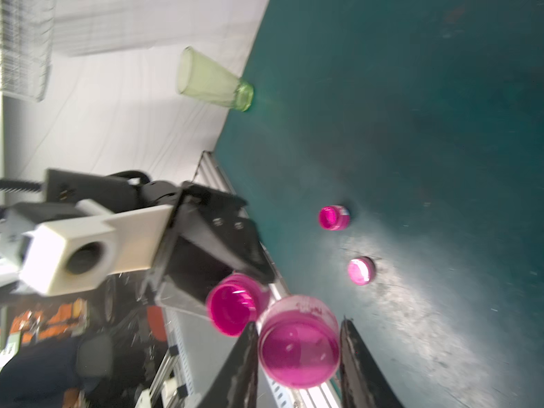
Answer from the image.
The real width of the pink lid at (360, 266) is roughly 1.4 inches.
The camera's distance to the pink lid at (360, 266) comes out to 12.0 inches.
